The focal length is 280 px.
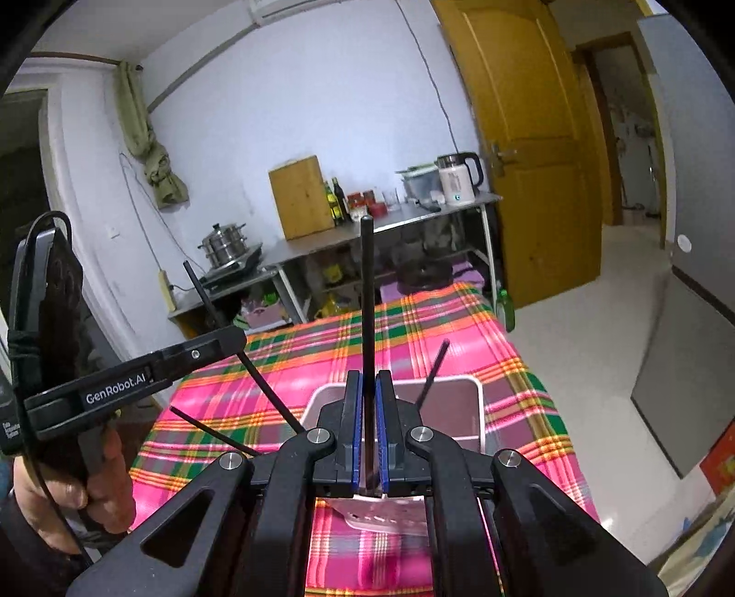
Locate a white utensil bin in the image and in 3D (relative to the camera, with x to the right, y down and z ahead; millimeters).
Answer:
(478, 404), at (82, 70, 186)

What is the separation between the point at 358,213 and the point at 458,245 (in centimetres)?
60.1

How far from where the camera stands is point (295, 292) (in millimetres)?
1386

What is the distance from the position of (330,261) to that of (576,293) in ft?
5.171

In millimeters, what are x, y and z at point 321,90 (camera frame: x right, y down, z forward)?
(-246, -1242, 1247)

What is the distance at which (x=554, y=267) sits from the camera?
1.413 meters

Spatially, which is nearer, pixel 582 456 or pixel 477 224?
pixel 582 456

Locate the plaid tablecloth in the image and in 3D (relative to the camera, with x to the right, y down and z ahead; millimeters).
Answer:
[322,368], at (-78, 108, 503)

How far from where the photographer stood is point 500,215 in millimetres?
1265

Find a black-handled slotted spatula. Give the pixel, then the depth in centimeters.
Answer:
(368, 294), 10.5 centimeters

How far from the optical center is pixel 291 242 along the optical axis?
5.075ft

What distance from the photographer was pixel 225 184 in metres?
1.465

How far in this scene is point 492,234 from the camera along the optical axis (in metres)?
1.370

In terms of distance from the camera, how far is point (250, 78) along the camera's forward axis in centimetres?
116.4

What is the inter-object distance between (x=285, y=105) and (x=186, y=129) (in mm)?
666

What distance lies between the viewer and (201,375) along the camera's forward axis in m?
0.609

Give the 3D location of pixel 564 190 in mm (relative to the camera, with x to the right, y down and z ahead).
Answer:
(1119, -660, 1197)

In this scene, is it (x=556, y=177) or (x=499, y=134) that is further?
(x=556, y=177)

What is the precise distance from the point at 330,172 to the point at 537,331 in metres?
1.453

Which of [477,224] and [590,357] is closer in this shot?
[590,357]
